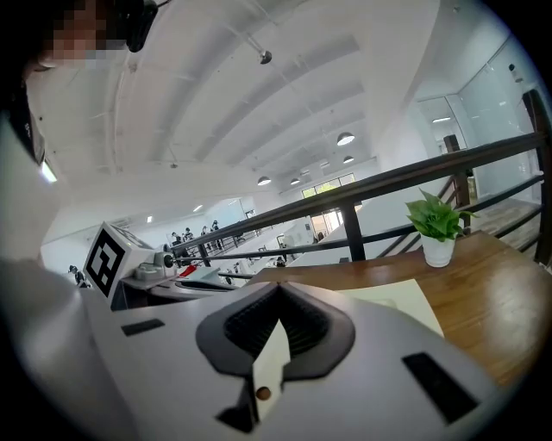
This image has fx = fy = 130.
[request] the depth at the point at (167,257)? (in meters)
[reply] 0.131 meters.
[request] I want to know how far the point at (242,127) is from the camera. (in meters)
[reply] 3.090 meters.
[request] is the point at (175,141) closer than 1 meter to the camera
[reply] No.
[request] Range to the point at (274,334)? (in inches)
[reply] 9.8 inches.
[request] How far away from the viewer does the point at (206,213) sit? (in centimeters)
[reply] 516.0 centimeters.
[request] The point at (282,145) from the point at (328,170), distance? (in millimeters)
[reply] 2528 millimeters.
